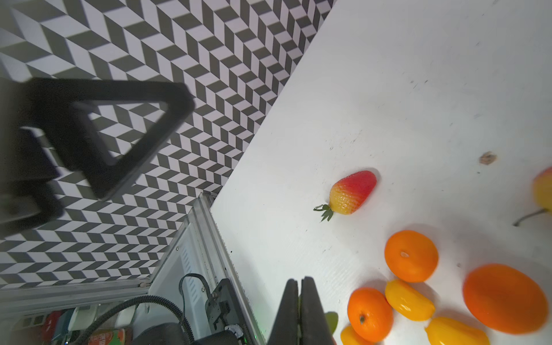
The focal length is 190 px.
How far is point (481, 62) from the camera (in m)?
0.192
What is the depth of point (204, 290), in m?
0.356
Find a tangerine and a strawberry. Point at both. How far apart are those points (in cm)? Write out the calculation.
Tangerine: pixel (411, 250), depth ~ 17.2 cm
Strawberry: pixel (349, 192), depth ~ 22.6 cm
Gap across the image ~ 5.7 cm
Depth gap = 22.6 - 17.2 = 5.4 cm
Total distance = sqrt(gap across the image**2 + depth gap**2) = sqrt(5.7**2 + 5.4**2) = 7.9 cm
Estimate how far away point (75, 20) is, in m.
0.257
